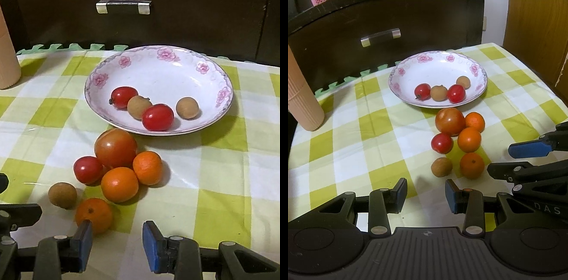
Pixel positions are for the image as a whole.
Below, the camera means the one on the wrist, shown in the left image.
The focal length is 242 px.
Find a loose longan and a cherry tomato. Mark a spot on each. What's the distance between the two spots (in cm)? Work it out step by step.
Loose longan: at (62, 196), depth ≈ 22.5 cm
Cherry tomato: at (88, 169), depth ≈ 23.7 cm
Offset across the image ≈ 3.4 cm
Depth offset = 23.7 − 22.5 = 1.2 cm
Distance = √(offset across the image² + depth offset²) = √(3.4² + 1.2²) = 3.6 cm
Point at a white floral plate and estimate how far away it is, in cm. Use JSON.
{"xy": [160, 74], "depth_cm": 32.8}
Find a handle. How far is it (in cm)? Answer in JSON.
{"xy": [123, 5], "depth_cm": 32.4}
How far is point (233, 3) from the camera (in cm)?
27.0
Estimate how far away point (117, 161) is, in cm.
23.1
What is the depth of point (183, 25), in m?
0.334
